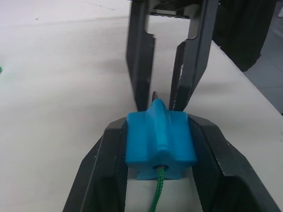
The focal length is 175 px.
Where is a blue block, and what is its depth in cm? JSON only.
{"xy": [159, 146], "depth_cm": 6.7}
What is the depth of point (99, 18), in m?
0.24
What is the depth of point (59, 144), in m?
0.10
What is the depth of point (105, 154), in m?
0.06
